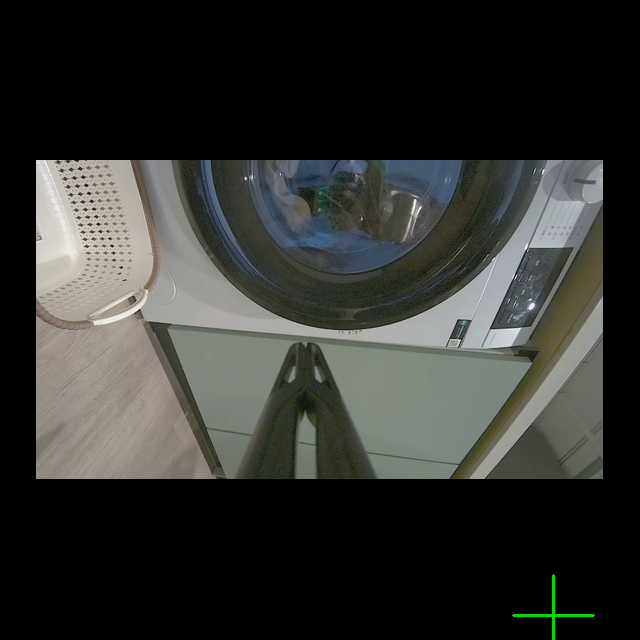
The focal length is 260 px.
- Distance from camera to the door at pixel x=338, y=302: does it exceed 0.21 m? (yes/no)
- Yes
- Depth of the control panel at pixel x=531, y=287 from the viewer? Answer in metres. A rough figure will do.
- Approx. 0.43 m
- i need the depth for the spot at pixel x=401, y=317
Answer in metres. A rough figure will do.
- Approx. 0.44 m
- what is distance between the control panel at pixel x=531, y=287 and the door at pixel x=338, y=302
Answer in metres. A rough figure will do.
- Approx. 0.32 m
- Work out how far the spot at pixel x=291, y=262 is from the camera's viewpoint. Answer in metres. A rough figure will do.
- Approx. 0.42 m
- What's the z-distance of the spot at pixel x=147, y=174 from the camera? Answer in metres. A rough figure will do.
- Approx. 0.38 m
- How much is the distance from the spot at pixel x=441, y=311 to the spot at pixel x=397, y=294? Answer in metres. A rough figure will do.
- Approx. 0.10 m
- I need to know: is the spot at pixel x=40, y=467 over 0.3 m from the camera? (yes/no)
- Yes
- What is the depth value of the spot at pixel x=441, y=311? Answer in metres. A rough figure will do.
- Approx. 0.46 m
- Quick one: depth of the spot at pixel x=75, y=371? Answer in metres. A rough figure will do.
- Approx. 0.44 m
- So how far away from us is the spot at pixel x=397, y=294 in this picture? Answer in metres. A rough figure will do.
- Approx. 0.42 m
